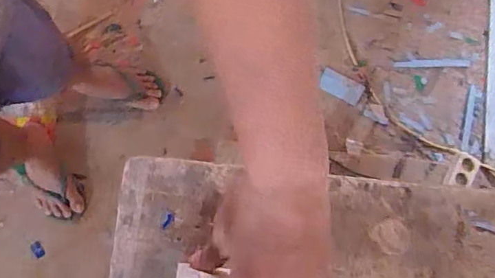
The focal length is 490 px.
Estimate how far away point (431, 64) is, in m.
1.335
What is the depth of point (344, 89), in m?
1.315
